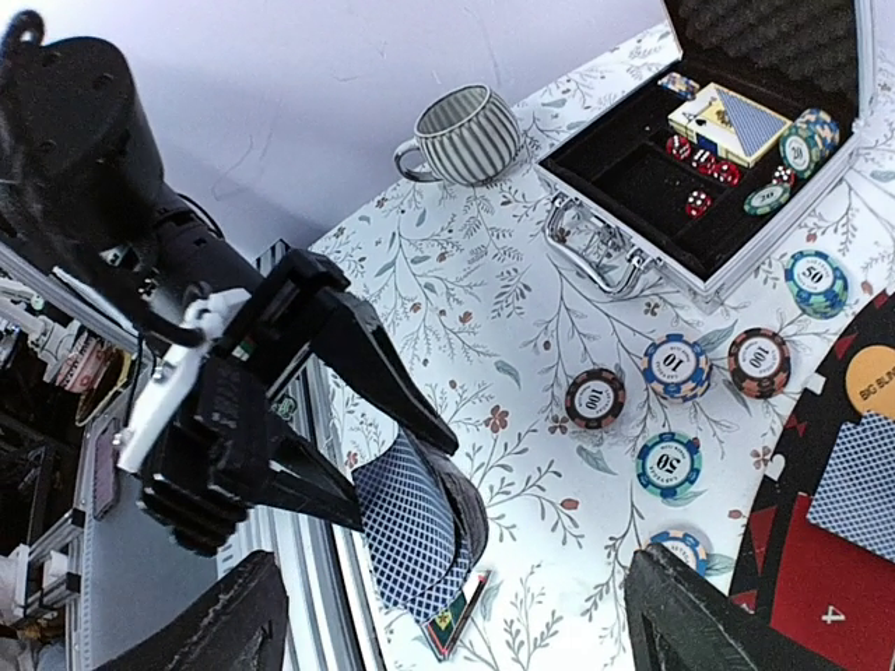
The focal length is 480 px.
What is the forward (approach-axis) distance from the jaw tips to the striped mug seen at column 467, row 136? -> 39.1 cm
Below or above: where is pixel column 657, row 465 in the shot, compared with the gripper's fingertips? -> above
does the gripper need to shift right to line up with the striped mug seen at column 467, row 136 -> yes
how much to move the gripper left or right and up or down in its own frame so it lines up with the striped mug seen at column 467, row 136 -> 1.7 cm right, 7.5 cm up
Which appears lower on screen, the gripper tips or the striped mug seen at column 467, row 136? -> the gripper tips
